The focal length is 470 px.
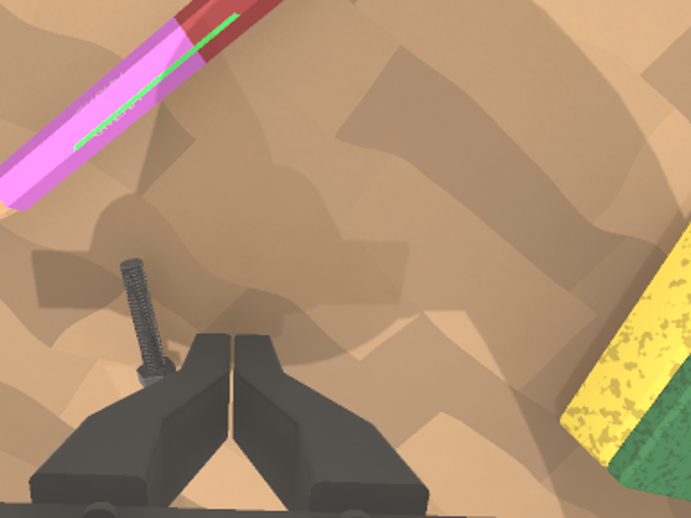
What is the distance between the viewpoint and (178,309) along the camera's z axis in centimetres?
11.9

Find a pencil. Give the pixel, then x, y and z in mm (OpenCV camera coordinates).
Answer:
(158, 67), at (-38, -39, 89)

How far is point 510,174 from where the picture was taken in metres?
0.129

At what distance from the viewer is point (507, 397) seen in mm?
155

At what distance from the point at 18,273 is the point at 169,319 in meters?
0.041

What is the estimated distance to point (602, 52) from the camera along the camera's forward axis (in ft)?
0.406

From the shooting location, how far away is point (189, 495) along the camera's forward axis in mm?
141

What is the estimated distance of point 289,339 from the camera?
13.0 centimetres

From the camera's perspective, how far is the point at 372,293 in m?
0.131

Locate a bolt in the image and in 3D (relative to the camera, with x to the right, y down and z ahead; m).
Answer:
(144, 325), at (-0.052, 0.017, 0.110)

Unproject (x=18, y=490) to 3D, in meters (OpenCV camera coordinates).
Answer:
(-0.103, 0.074, 0.126)

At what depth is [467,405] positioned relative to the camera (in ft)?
0.501

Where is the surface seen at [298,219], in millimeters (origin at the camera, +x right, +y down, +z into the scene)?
(-13, -10, 119)
